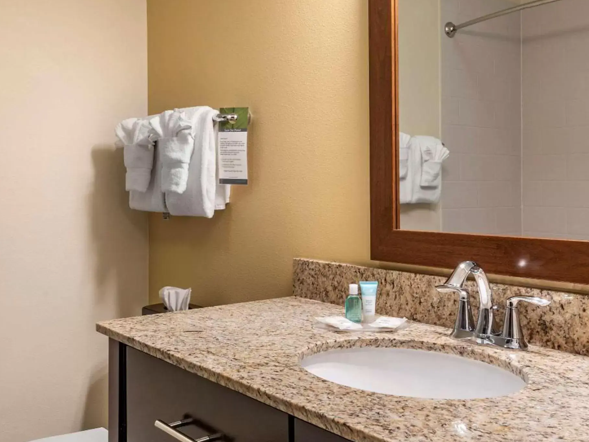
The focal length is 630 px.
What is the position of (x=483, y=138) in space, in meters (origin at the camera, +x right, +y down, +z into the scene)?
(0.37, -0.16, 1.23)

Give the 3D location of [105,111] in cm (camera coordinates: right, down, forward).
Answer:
(-64, -37, 214)

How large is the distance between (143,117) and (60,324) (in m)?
0.72

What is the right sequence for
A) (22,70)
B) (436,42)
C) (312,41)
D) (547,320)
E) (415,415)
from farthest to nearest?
(22,70) > (312,41) > (436,42) > (547,320) > (415,415)

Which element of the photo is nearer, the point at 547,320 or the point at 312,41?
the point at 547,320

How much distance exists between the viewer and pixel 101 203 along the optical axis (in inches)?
84.5

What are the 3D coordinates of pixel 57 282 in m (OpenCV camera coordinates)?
(-0.76, 0.19, 2.05)

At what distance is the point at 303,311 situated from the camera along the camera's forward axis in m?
1.41

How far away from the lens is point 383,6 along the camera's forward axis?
1399 mm

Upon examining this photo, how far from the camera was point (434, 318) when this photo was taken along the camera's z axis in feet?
4.18

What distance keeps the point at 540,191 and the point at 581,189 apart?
76 millimetres

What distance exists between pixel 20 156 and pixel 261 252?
0.82m

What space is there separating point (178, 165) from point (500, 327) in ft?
3.32

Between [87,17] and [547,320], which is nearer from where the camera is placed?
[547,320]

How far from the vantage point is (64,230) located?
81.1 inches

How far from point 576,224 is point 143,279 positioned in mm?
1579

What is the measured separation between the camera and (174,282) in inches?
84.7

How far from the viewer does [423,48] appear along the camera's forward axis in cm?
134

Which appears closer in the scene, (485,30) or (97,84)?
(485,30)

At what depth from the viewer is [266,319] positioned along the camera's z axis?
1.31m

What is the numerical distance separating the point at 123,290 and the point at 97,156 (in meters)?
0.47

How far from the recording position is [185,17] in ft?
6.72

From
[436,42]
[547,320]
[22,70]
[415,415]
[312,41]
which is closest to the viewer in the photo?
[415,415]
